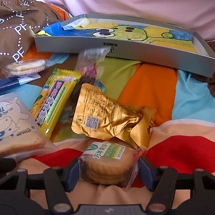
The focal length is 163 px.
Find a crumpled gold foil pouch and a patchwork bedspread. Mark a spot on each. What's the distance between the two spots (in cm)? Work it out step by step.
Crumpled gold foil pouch: at (106, 115), depth: about 17.7 cm
Patchwork bedspread: at (207, 105), depth: about 19.6 cm
Gap across the image: about 14.0 cm
Depth gap = 19.6 - 17.7 = 1.9 cm
Total distance = sqrt(gap across the image^2 + depth gap^2) = sqrt(14.0^2 + 1.9^2) = 14.1 cm
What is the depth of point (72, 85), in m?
0.213
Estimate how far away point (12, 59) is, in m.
0.301
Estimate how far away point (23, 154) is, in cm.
15.7
